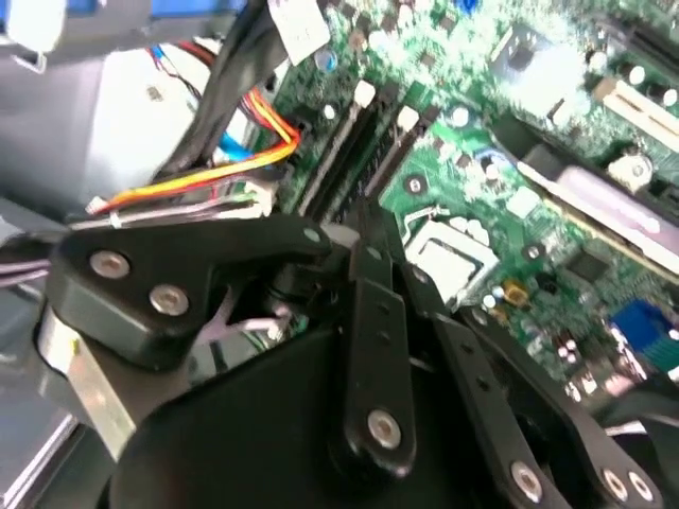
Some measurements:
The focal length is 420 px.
Question: the depth at the surface at x=153, y=309 in centimeters? Round it. Tell me briefly.
Answer: Approximately 7 centimeters.

Question: the depth at the surface at x=357, y=136 in centimeters? Round it. Tell me briefly.
Answer: Approximately 19 centimeters.

Question: the depth at the surface at x=519, y=458 in centimeters? Round it. Tell me briefly.
Answer: Approximately 7 centimeters.

Question: the depth at the surface at x=152, y=389 in centimeters? Round it. Tell me briefly.
Answer: Approximately 7 centimeters.

